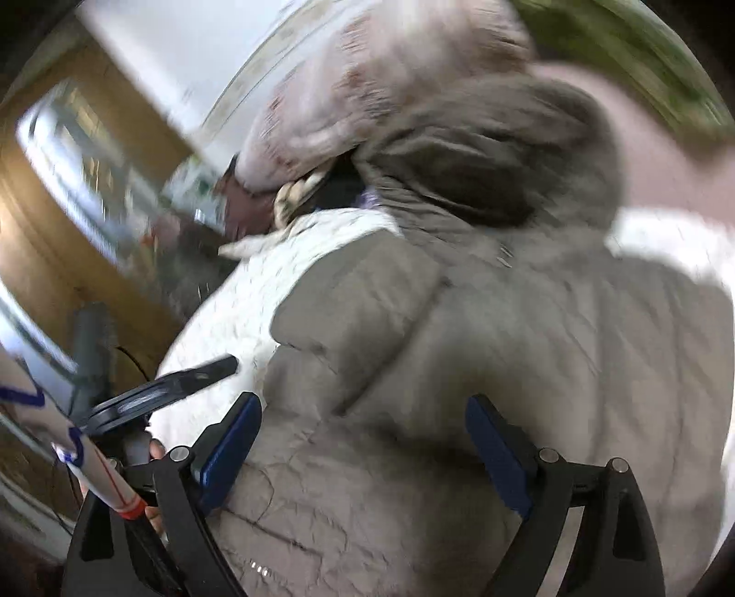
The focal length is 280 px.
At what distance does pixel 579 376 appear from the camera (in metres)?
0.177

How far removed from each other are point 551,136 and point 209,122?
4.175 ft

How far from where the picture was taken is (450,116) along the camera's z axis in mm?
190

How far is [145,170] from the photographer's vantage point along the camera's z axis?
778 mm

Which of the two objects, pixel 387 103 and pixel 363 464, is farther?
pixel 387 103

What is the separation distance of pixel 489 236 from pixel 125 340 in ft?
4.040

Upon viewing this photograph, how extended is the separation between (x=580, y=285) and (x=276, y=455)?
0.363m

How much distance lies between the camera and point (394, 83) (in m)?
0.324

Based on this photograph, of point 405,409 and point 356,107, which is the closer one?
point 405,409

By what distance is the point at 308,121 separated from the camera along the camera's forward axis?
45.4cm

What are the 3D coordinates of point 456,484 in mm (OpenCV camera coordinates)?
(70, 129, 180)

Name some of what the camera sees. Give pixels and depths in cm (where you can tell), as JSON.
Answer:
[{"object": "pink pillow", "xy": [390, 73], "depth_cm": 31.1}, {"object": "large grey-beige padded jacket", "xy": [460, 349]}]

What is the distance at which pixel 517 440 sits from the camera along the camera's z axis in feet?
0.260

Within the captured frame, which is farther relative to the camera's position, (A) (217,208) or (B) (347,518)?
(A) (217,208)

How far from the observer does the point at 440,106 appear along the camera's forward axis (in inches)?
7.52

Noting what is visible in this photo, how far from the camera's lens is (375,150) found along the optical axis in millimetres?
279

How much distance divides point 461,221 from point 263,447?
0.349 m

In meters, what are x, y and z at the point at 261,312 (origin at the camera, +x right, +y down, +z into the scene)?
(-0.221, -0.009, 0.580)
